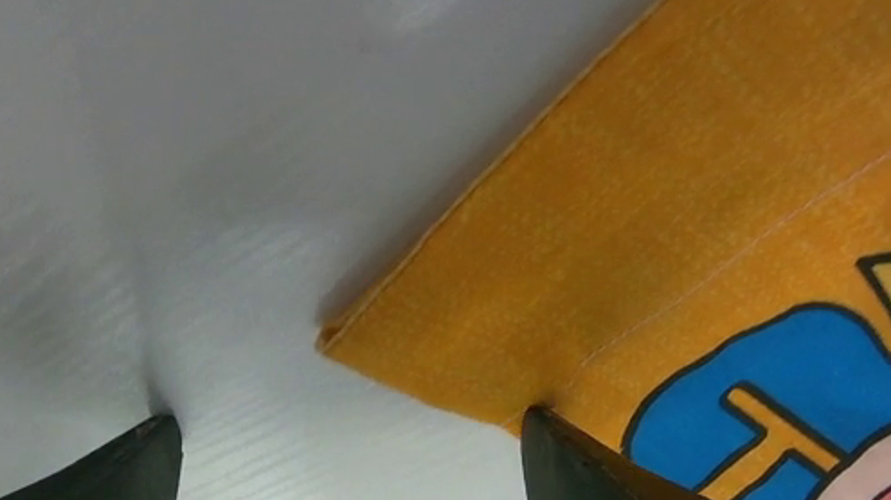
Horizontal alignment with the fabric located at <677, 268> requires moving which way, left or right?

right

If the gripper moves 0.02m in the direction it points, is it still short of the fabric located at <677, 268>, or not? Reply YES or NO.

NO

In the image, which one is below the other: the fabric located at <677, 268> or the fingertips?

the fingertips

